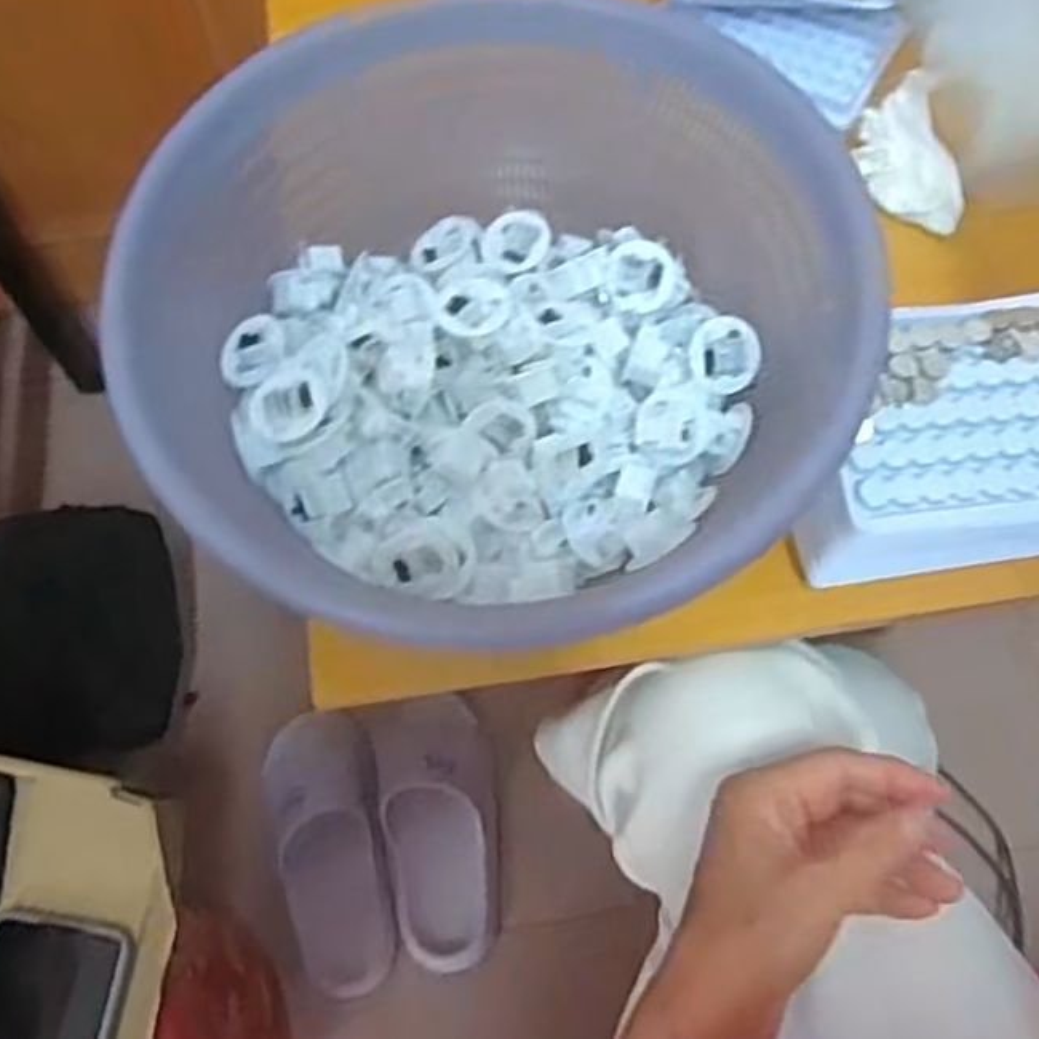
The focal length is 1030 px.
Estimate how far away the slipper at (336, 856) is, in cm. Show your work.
Edges: (309, 712), (349, 1000)
Actual span parallel to the image plane ≈ 24.3 cm
Span in pixels = √((349 − 309)² + (1000 − 712)²) = 291 px
Depth = focal length × actual span ÷ span in pixels = 1030 × 24.3 ÷ 291 = 86.0 cm
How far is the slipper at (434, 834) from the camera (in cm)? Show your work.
Edges: (427, 697), (455, 972)
Actual span parallel to the image plane ≈ 23.3 cm
Span in pixels = √((455 − 427)² + (972 − 697)²) = 276 px
Depth = focal length × actual span ÷ span in pixels = 1030 × 23.3 ÷ 276 = 87.0 cm
